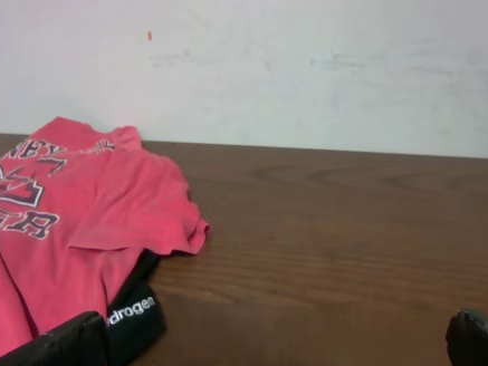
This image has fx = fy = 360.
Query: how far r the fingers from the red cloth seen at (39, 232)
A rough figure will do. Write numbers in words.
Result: three hundred thirty-one millimetres
